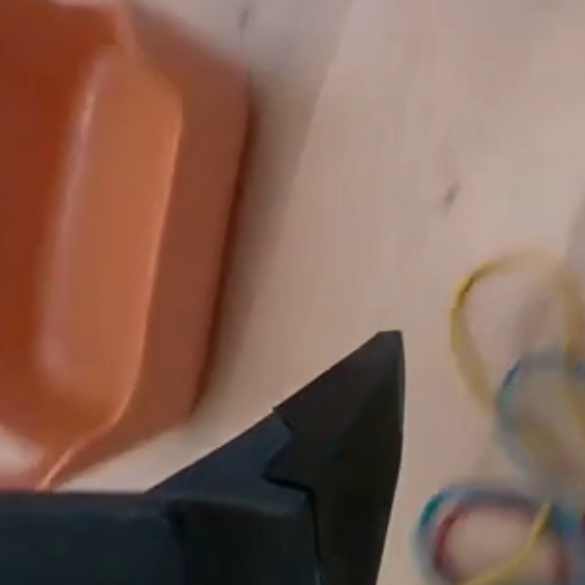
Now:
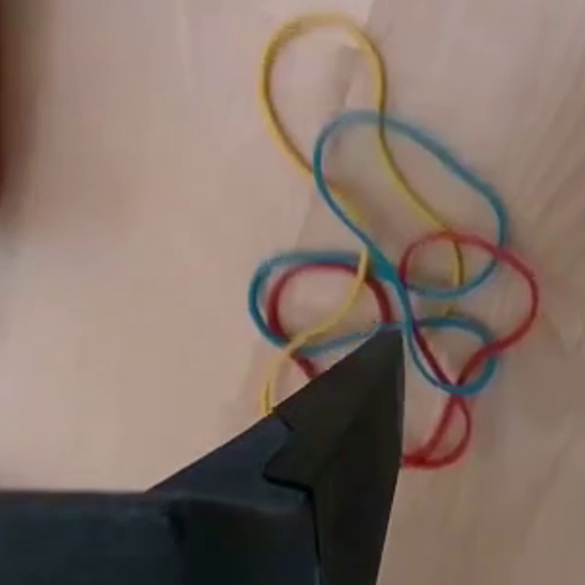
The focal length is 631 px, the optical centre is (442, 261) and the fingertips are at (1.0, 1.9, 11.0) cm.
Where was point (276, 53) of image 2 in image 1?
[469, 288]
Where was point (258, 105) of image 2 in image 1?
[448, 336]
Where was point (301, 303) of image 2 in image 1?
[472, 542]
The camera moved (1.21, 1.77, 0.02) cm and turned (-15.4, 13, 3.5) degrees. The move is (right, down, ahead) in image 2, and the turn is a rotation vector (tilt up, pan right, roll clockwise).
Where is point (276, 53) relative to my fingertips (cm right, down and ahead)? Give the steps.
Same point in image 1: (469, 288)
Lens distortion: small
Without the rotation = (469, 288) rotated by (15.4, -13, -3.5) degrees = (319, 117)
Disparity in y = 117 - 53 = 64 px
Pixels from centre = 117 - 261 = -144 px
Depth = (focal length · move down - pixels from centre · move ahead) / disparity = (631 · 1.77 - (-144) · 0.02) / 64 = (1116.87 - (-2.88)) / 64 = 1119.75 / 64 = 17.5 cm
Right of the camera = (x - centre x) · depth / focal length = (276 - 442) · 17.5 / 631 = -4.6 cm
Down from the camera = (y - centre y) · depth / focal length = (53 - 261) · 17.5 / 631 = -5.8 cm
Offset = (right, down, depth) - fingertips = (-4.6, -5.8, 17.5) - (1.0, 1.9, 11.0) = (-5.6, -7.7, 6.5) cm
Is that point where the fingertips would close? no
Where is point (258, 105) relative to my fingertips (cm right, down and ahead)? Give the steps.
Same point in image 1: (448, 336)
Lens distortion: small
Without the rotation = (448, 336) rotated by (15.4, -13, -3.5) degrees = (301, 168)
Disparity in y = 168 - 105 = 63 px
Pixels from centre = 168 - 261 = -93 px
Depth = (focal length · move down - pixels from centre · move ahead) / disparity = (631 · 1.77 - (-93) · 0.02) / 63 = (1116.87 - (-1.86)) / 63 = 1118.73 / 63 = 17.8 cm
Right of the camera = (x - centre x) · depth / focal length = (258 - 442) · 17.8 / 631 = -5.2 cm
Down from the camera = (y - centre y) · depth / focal length = (105 - 261) · 17.8 / 631 = -4.4 cm
Offset = (right, down, depth) - fingertips = (-5.2, -4.4, 17.8) - (1.0, 1.9, 11.0) = (-6.2, -6.3, 6.8) cm
Is that point where the fingertips would close? no
